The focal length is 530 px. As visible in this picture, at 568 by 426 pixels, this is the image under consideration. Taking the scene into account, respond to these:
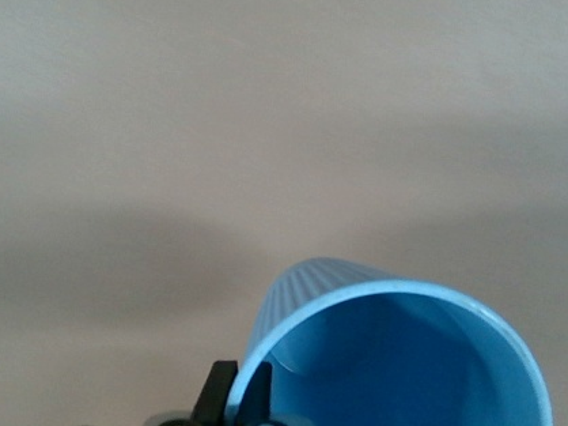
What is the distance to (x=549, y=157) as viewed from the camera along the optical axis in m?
0.336

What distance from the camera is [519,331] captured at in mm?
364

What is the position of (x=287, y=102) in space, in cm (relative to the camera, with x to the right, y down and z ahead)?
(0.2, -6.6, 31.5)

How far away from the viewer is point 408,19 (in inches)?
12.17

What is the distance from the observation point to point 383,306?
0.831 ft

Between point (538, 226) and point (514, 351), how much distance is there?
23.4 cm

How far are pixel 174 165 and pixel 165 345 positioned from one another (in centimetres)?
12.0

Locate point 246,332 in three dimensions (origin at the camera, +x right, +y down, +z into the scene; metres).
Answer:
(-0.025, 0.079, 0.348)

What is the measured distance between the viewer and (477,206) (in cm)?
34.0

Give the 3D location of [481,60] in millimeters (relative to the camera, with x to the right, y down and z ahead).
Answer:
(119, -91, 318)

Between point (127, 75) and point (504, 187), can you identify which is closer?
point (127, 75)

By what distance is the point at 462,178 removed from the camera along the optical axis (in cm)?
33.5

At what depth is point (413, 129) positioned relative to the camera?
325 mm

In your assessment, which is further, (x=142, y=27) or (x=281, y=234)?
(x=281, y=234)

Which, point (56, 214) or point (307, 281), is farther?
point (56, 214)

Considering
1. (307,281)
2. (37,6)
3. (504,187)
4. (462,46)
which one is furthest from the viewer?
(504,187)

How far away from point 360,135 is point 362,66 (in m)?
0.041

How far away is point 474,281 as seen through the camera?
0.352 meters

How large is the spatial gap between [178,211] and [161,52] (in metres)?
0.095

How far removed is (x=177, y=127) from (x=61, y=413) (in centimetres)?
20.9

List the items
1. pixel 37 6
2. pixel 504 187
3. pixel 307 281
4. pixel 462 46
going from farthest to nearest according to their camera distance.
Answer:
pixel 504 187, pixel 462 46, pixel 37 6, pixel 307 281

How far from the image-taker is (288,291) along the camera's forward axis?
0.187 meters

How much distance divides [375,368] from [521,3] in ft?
0.750
